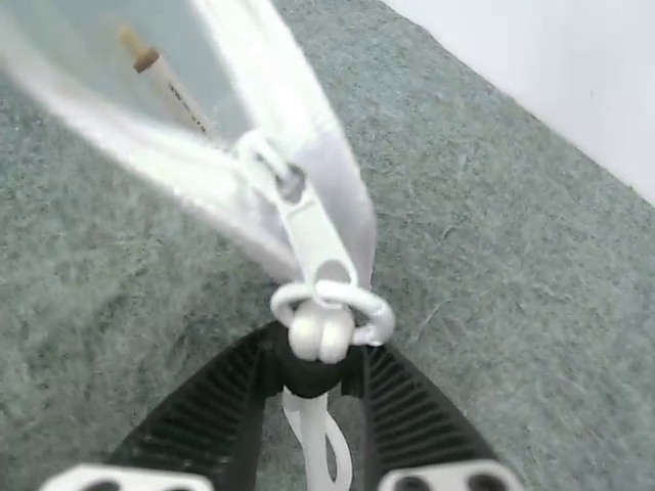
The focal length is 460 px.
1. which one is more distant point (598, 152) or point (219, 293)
point (598, 152)
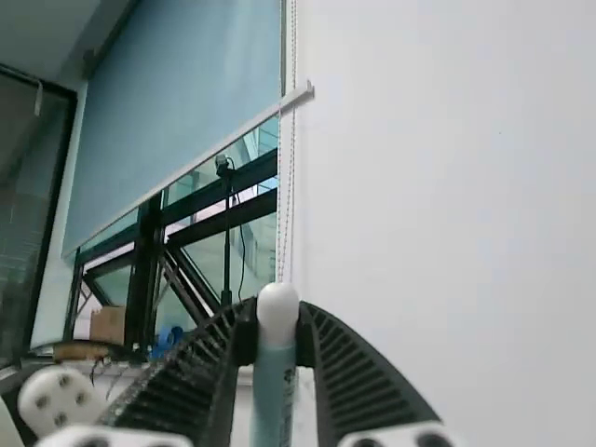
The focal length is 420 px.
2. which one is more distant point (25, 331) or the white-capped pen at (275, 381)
point (25, 331)
